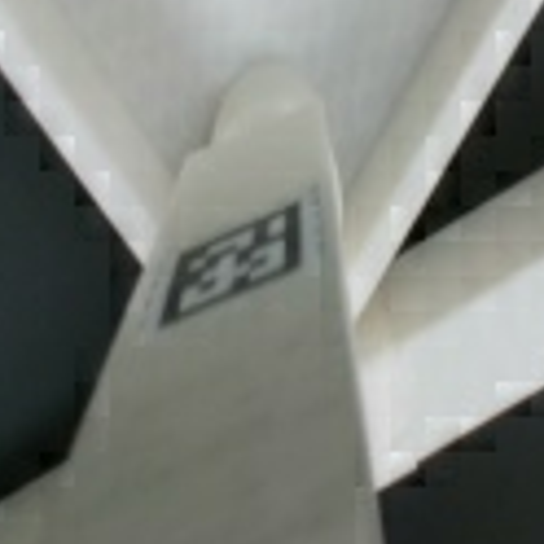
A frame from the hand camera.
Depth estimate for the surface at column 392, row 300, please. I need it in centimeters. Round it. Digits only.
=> 19
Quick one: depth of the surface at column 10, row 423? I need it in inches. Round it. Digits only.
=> 8
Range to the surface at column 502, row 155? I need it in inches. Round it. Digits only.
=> 8
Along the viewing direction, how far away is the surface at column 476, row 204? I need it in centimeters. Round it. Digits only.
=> 20
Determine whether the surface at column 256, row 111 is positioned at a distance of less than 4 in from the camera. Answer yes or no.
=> no
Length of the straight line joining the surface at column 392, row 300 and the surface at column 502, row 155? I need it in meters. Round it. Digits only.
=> 0.04
